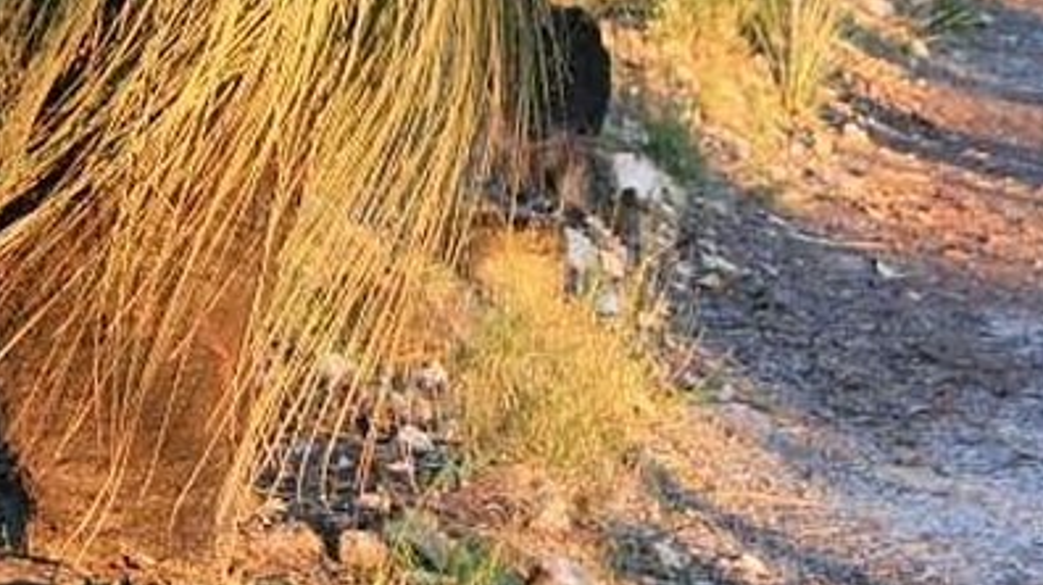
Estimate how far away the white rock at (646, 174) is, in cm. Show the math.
Edges: (609, 168), (684, 190)
Real size ≈ 20.7 cm
Size in the image = √((684 - 609)² + (190 - 168)²) = 78 px
Focal length ≈ 2900 px
Distance = focal length · real size / size in the image = 2900 · 20.7 / 78 = 769.6 cm
